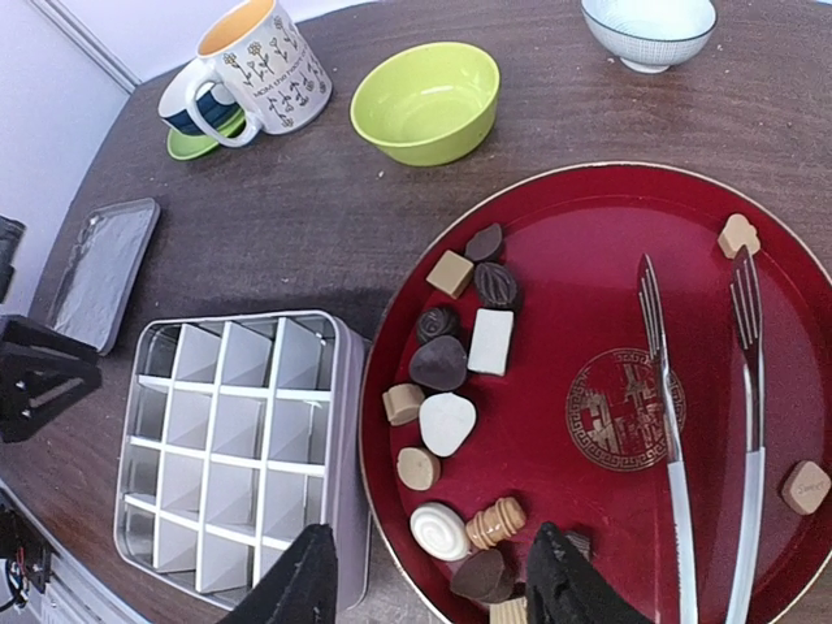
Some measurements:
<question>in this photo, which way does the red plate at 581,224 have to slide to end up at the cup at 252,52: right or left?</question>
<answer>left</answer>
<question>To reach the white compartment box at 241,447, which way would the chocolate at 440,363 need to slide across the image, right or left?</question>
<answer>left</answer>
<question>Please indicate whether the white block at 495,324 is to the left or right of the robot's gripper in the image.</question>
<answer>right</answer>
<question>Up or down in the image: which way must the chocolate at 440,363 move to reach the red plate at 581,224?</question>
<answer>up</answer>
<question>Would the fingertips stop short of the white block at 495,324 with the gripper advancing 40 centimeters?</question>
<answer>no</answer>
<question>In the image, does the red plate at 581,224 appear up or down from the cup at 252,52?</question>
<answer>down</answer>
<question>In the image, does the red plate at 581,224 appear up or down from the white block at 495,324?</question>
<answer>up</answer>
